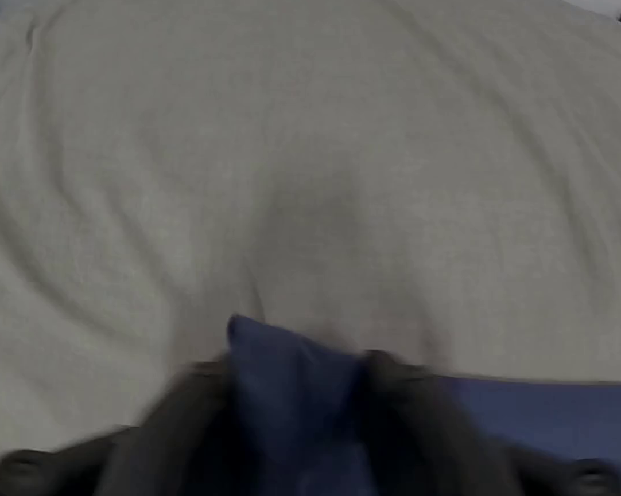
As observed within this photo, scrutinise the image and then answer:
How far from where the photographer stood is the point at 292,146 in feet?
0.531

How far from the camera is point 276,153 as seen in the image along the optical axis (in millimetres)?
159

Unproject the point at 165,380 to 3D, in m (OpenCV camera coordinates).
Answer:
(-0.053, 0.050, 0.108)

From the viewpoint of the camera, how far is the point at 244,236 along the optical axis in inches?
5.38

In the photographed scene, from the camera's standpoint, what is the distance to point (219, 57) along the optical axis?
0.206 metres

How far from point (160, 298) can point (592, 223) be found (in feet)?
0.733

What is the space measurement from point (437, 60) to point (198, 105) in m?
0.181

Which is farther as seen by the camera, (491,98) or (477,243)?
(491,98)

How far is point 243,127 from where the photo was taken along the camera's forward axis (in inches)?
6.62

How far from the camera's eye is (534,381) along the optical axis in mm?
108

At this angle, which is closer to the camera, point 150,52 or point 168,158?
point 168,158

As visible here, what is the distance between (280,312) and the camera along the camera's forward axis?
122 mm

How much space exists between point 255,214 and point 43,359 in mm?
117

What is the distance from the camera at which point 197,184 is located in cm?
14.9

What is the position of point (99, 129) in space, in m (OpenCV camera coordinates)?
(-0.134, -0.071, 0.169)

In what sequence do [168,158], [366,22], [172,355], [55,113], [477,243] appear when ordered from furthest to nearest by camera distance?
[366,22] > [55,113] > [168,158] > [477,243] > [172,355]

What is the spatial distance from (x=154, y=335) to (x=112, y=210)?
0.068m

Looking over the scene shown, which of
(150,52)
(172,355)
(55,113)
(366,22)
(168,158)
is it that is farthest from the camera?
(366,22)

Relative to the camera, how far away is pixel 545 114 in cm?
18.6

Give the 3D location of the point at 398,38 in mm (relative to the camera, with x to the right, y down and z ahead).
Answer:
(74, -173, 227)

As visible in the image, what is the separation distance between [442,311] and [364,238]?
0.045 m

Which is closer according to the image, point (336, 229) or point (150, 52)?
point (336, 229)

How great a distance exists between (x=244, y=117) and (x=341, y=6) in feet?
0.648
